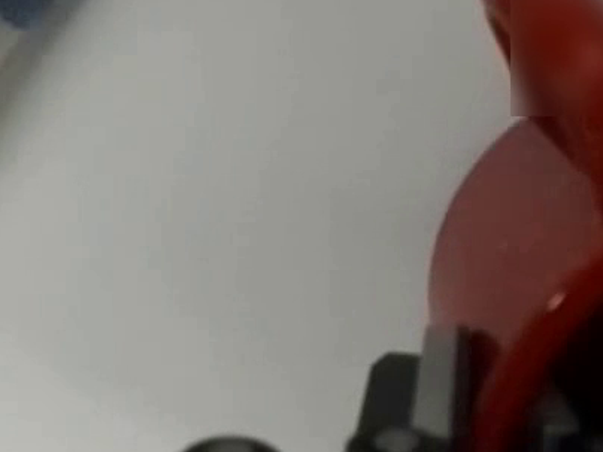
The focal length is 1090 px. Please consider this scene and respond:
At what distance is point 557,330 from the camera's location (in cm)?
13.5

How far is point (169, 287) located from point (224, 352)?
1.9cm

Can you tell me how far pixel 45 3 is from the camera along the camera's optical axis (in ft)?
0.686

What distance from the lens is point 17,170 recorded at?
0.737 feet

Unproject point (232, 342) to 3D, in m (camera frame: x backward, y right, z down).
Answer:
(-0.236, -0.015, 0.025)

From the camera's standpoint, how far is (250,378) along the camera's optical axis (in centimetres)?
23.8

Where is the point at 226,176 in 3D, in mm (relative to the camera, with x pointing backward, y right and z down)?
(-225, -16, -10)

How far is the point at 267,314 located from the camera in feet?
0.766

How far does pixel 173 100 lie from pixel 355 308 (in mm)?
58

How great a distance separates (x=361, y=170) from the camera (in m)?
0.224

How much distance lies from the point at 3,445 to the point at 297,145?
0.317 feet

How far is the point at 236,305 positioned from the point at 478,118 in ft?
0.208

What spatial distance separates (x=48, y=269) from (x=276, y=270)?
49 mm

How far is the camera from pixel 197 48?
21.7 centimetres

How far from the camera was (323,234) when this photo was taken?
0.228 metres

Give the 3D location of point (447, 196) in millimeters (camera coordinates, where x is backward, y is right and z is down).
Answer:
(-226, 30, -6)

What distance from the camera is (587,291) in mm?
134
